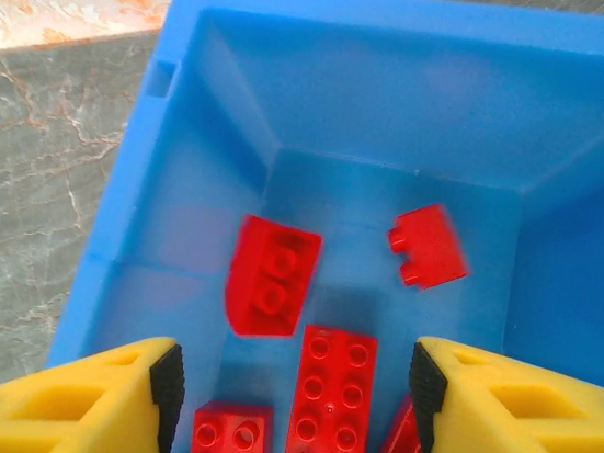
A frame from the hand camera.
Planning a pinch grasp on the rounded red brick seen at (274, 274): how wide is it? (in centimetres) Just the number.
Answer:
3.6
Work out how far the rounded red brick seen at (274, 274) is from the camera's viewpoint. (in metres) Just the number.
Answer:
0.184
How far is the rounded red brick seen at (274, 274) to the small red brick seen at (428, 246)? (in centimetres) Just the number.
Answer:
6.6
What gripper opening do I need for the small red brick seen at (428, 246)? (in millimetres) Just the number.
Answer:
23
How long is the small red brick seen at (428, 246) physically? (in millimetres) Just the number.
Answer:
33
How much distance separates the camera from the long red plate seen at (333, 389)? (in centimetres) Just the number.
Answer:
17.6
